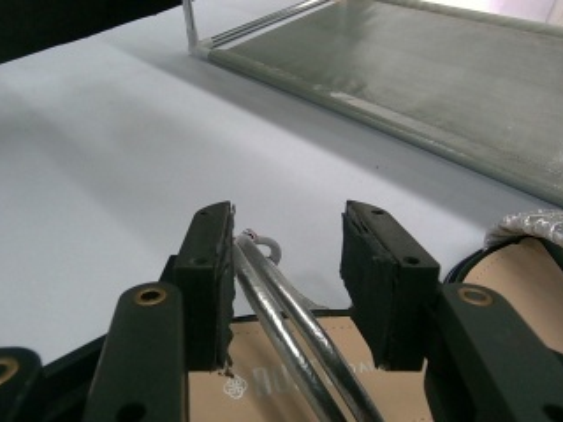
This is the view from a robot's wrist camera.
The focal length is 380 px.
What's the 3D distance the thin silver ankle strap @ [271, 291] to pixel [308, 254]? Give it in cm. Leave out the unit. 12.4
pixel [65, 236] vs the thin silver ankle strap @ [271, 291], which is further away pixel [65, 236]
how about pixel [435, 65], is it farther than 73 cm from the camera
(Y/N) N.
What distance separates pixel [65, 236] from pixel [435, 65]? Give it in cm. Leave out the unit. 34.3
